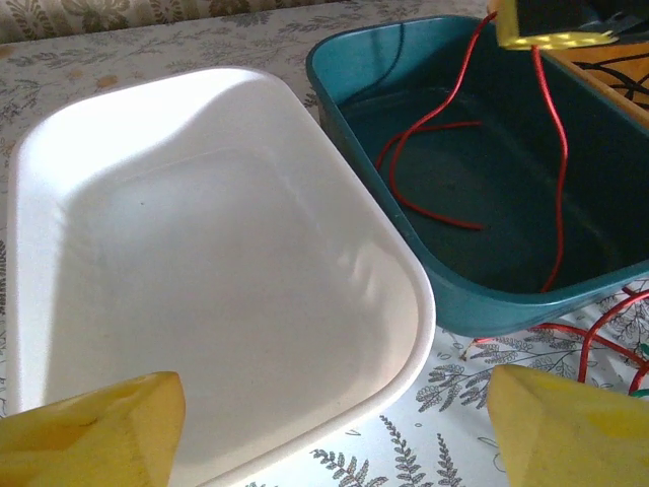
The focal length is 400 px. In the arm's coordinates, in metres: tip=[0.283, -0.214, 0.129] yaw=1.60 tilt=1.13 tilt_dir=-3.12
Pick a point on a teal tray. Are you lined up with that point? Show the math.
Teal tray: at (377, 78)
Spot straight below the gripper: (332, 439)
Gap right in the picture ≈ 0.039 m
Gap up in the picture ≈ 0.278 m
Picture right, in the arm's axes = (cos(yaw), sin(yaw)) = (cos(1.60), sin(1.60)) = (-0.029, 1.000)
Picture up, in the arm's axes = (-sin(yaw), cos(yaw)) = (-1.000, -0.029)
Move = gap right × picture right + gap up × picture up = 0.039 × (-0.029, 1.000) + 0.278 × (-1.000, -0.029) = (-0.279, 0.031) m
New position = tip + move = (0.283, -0.214) + (-0.279, 0.031) = (0.004, -0.183) m
Length of the move = √((-0.279)² + 0.031²) = 0.281 m
Lined up (within 0.02 m)? 0.281 ≥ 0.02, so no
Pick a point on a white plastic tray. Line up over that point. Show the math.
White plastic tray: at (195, 233)
Spot straight below the gripper: (332, 439)
Gap right in the picture ≈ -0.089 m
Gap up in the picture ≈ 0.137 m
Picture right, in the arm's axes = (cos(yaw), sin(yaw)) = (cos(1.60), sin(1.60)) = (-0.029, 1.000)
Picture up, in the arm's axes = (-sin(yaw), cos(yaw)) = (-1.000, -0.029)
Move = gap right × picture right + gap up × picture up = -0.089 × (-0.029, 1.000) + 0.137 × (-1.000, -0.029) = (-0.134, -0.093) m
New position = tip + move = (0.283, -0.214) + (-0.134, -0.093) = (0.149, -0.307) m
Length of the move = √((-0.134)² + (-0.093)²) = 0.163 m
Lined up before moving (within 0.02 m)? 0.163 ≥ 0.02, so no
